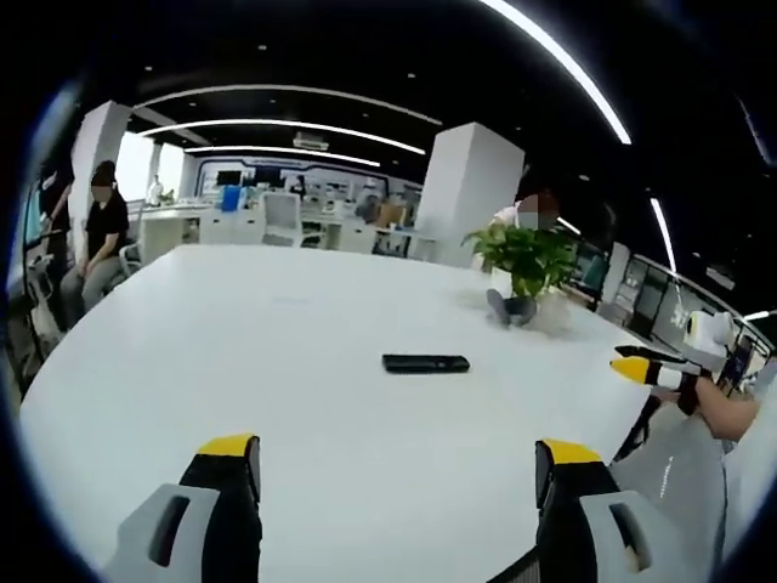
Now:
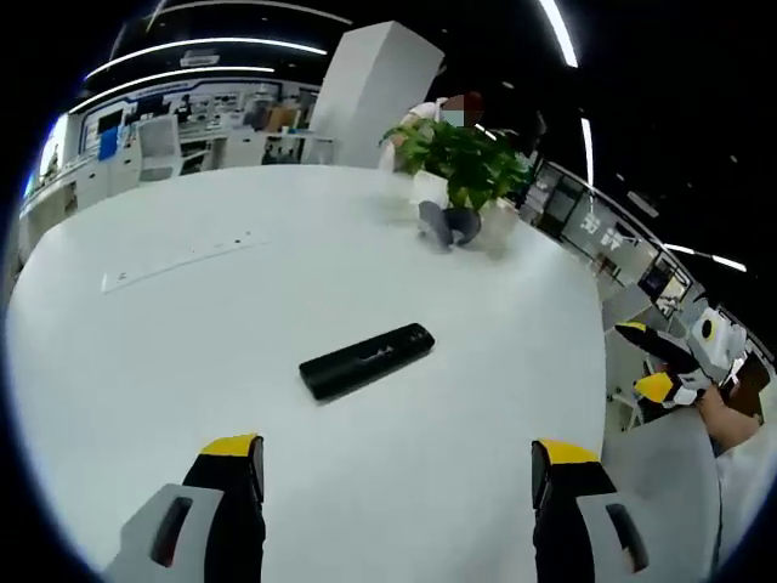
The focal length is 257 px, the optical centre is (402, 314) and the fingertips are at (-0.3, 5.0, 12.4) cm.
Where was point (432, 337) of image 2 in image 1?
[469, 365]
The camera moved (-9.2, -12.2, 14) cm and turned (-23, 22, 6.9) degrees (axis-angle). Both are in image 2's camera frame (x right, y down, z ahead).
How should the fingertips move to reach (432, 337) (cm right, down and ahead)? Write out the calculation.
Match in image 1: (469, 365)
Lens distortion: small
Without the rotation = (469, 365) rotated by (23, -22, -6.9) degrees = (367, 257)
Parallax in y = 257 - 337 = -80 px
Pixels from centre = 257 - 314 = -57 px
Depth = (focal length * move down - pixels from centre * move ahead) / parallax = (257 * (-12.2) - (-57) * 14) / (-80) = (-3135.4 - (-798)) / (-80) = -2337.4 / (-80) = 29.2 cm
Right of the camera = (x - centre x) * depth / focal length = (432 - 402) * 29.2 / 257 = 3.4 cm
Down from the camera = (y - centre y) * depth / focal length = (337 - 314) * 29.2 / 257 = 2.6 cm
Offset = (right, down, depth) - fingertips = (3.4, 2.6, 29.2) - (-0.3, 5.0, 12.4) = (3.7, -2.4, 16.8) cm
Between the fingers? no
